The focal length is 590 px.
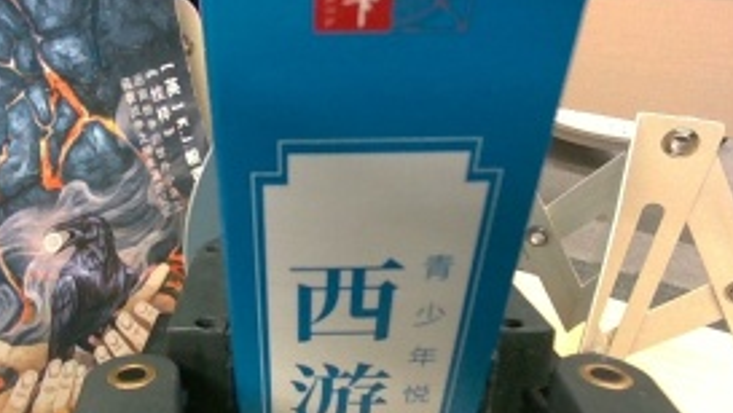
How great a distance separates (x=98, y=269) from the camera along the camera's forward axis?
0.754ft

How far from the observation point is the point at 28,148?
20.2cm

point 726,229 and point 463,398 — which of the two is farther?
point 726,229

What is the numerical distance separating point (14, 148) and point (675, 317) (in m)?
0.256

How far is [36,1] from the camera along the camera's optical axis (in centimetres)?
20.0

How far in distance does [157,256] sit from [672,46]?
1255 millimetres

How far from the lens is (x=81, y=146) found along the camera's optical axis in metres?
0.220

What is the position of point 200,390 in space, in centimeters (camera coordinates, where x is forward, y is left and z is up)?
(7.5, 2.2, -2.5)

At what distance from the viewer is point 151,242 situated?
0.252m

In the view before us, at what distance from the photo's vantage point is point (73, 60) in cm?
21.3

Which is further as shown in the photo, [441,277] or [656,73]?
[656,73]

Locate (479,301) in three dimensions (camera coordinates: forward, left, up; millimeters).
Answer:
(65, -12, -10)

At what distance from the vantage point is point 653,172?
206mm

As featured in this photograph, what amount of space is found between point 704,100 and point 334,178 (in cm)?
140.4

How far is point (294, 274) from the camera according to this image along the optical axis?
60 mm

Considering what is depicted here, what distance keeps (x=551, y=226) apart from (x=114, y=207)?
0.177m

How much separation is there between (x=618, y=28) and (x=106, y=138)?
125.5 cm

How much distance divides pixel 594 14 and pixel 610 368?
134.3cm

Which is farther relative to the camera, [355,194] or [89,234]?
[89,234]

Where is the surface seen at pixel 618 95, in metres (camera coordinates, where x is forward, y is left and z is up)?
(1.339, -0.529, 0.234)

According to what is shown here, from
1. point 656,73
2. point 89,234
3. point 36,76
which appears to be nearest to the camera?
point 36,76

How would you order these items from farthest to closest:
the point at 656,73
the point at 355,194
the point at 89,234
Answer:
the point at 656,73 → the point at 89,234 → the point at 355,194

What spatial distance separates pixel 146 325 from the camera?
253mm
